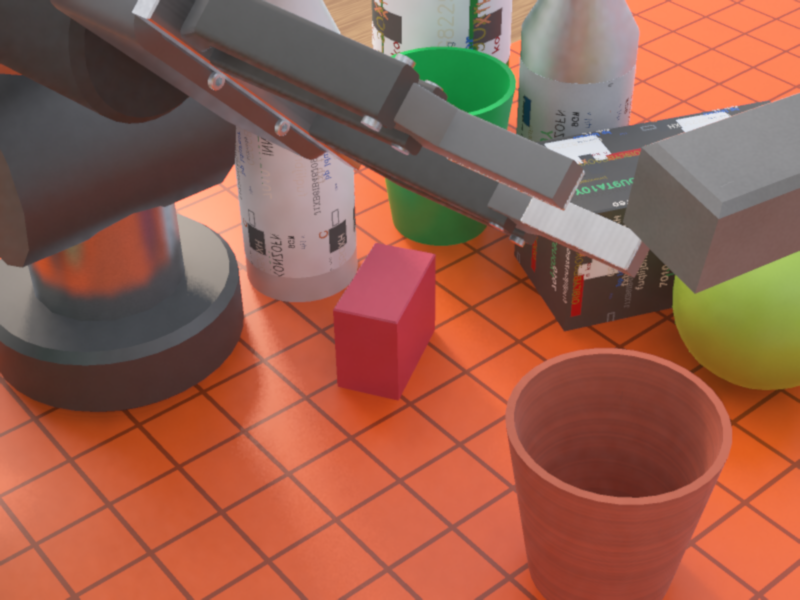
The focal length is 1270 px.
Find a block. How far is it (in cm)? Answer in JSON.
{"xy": [385, 321], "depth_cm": 53.7}
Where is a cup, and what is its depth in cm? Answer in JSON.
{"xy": [613, 451], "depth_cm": 49.1}
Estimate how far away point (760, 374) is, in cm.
53.5
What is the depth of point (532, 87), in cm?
62.5
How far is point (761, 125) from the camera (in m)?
0.27
